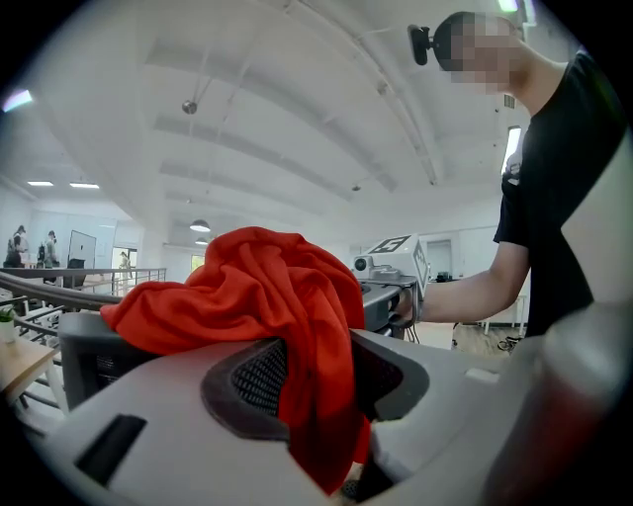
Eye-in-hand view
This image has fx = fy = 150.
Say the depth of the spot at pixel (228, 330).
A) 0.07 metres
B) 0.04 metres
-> A
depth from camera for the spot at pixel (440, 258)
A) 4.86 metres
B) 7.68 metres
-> A
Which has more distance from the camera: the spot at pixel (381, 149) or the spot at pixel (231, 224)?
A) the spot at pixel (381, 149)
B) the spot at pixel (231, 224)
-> B
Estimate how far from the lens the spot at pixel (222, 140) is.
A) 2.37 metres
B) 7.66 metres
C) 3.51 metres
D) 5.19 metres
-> A
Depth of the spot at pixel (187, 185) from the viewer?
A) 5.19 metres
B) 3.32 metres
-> B
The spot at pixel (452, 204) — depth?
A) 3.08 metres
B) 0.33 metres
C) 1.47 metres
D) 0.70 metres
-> A
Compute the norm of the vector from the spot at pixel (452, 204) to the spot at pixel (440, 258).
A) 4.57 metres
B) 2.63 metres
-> B
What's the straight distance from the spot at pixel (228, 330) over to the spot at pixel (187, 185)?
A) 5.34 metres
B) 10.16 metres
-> A
